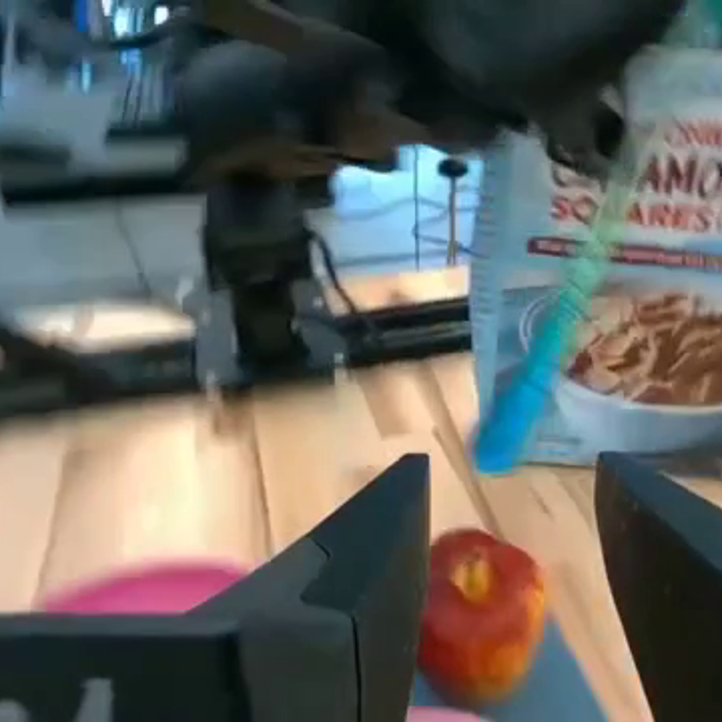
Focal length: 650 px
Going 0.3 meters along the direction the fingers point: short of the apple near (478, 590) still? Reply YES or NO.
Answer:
NO
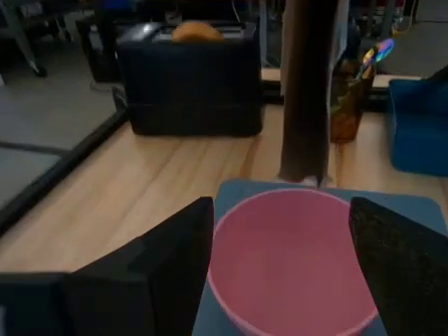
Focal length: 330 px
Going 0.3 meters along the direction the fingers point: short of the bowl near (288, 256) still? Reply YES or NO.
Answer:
NO
